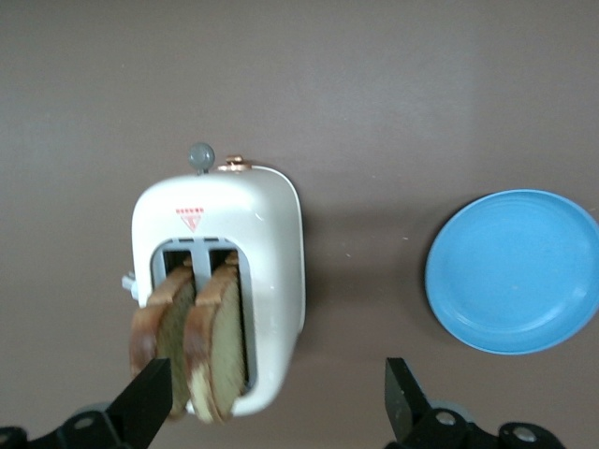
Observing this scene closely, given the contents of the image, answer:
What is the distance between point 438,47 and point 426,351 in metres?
0.368

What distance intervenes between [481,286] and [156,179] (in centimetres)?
42.7

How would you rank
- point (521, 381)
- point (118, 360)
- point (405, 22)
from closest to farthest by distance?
point (405, 22) → point (521, 381) → point (118, 360)

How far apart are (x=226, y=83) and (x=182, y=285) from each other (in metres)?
0.259

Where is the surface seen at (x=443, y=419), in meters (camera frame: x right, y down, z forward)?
(0.040, 0.055, 0.102)

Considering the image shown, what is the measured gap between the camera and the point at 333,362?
1.599ft

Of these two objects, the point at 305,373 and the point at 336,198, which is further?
the point at 305,373

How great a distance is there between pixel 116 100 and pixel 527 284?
0.553 metres

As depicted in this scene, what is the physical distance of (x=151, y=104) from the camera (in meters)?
0.449

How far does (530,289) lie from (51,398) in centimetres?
69.5

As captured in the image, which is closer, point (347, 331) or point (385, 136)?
point (385, 136)

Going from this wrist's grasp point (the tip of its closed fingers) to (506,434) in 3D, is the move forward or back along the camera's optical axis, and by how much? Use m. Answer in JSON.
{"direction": "back", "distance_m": 0.069}

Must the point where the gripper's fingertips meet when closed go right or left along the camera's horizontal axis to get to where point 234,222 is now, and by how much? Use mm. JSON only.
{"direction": "left", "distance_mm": 45}

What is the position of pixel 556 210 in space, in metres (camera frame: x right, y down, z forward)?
(0.286, -0.021, 0.404)

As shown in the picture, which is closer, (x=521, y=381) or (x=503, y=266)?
(x=503, y=266)

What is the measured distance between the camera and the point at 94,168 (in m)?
0.473

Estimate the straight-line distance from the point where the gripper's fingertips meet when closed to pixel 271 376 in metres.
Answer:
0.176

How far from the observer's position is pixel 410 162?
427 millimetres

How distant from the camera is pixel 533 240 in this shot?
16.51 inches

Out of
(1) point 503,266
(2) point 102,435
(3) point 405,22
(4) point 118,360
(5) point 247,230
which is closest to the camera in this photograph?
(2) point 102,435

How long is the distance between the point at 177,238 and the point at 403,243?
0.269 meters

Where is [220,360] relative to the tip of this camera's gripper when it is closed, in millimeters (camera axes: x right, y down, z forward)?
(-51, 37, 107)

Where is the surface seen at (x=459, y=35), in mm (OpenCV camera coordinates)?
(172, -213, 395)

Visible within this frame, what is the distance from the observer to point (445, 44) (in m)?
0.399

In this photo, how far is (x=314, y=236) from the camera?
1.500 ft

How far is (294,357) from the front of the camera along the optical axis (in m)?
0.494

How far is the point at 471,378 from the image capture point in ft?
1.537
